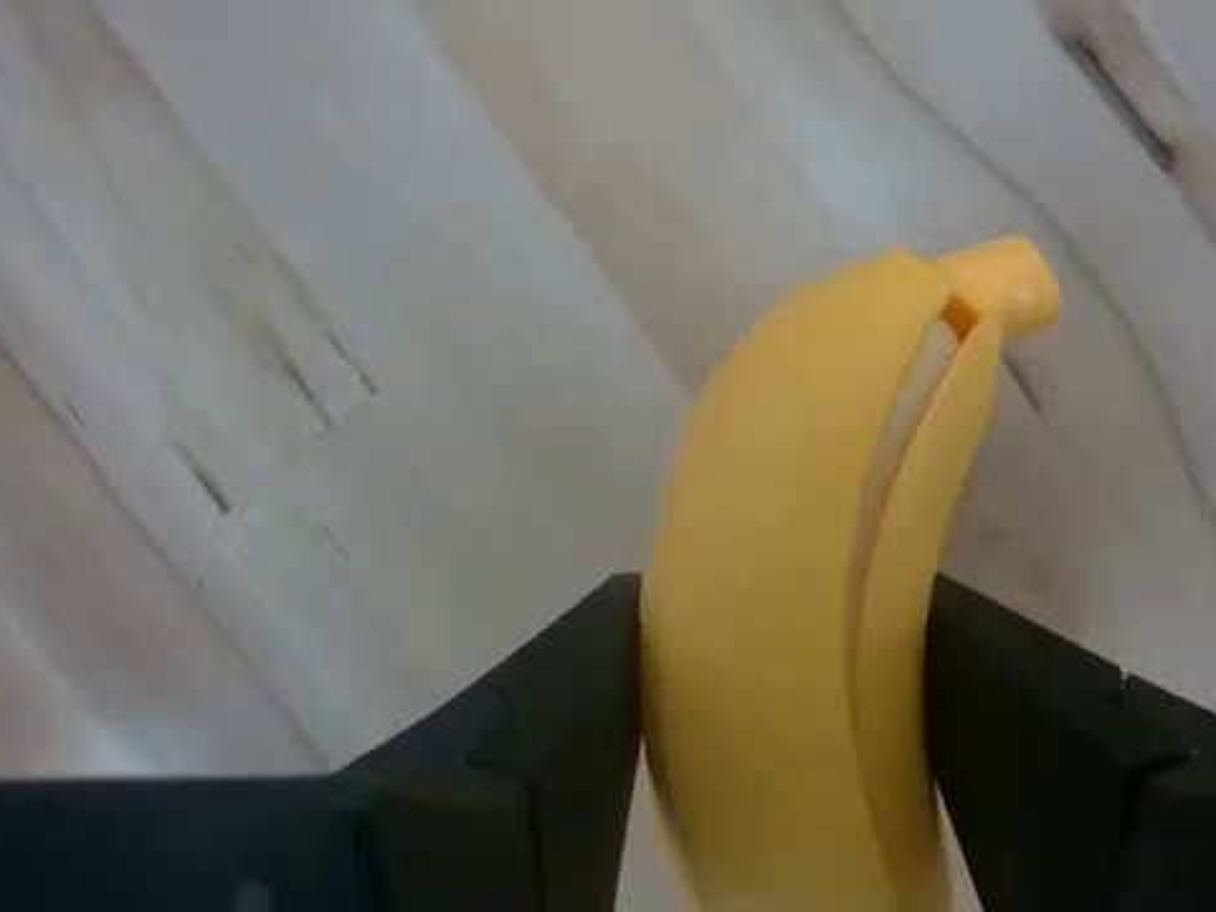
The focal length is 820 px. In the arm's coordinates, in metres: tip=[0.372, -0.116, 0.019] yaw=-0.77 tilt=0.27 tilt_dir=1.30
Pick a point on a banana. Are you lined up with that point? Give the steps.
Banana: at (796, 662)
Spot straight below the gripper: (776, 601)
Error right in the image ≈ 0.004 m
Error up in the image ≈ 0.002 m
Image right, in the arm's axes = (cos(yaw), sin(yaw)) = (cos(-0.77), sin(-0.77)) = (0.718, -0.696)
Image up, in the arm's axes = (-sin(yaw), cos(yaw)) = (0.696, 0.718)
Move = error right × image right + error up × image up = 0.004 × (0.718, -0.696) + 0.002 × (0.696, 0.718) = (0.004, -0.001) m
Goal = tip + move = (0.372, -0.116) + (0.004, -0.001) = (0.376, -0.117) m
Length of the move = √(0.004² + (-0.001)²) = 0.004 m
Lined up (within 0.02 m)? 0.004 < 0.02, so yes
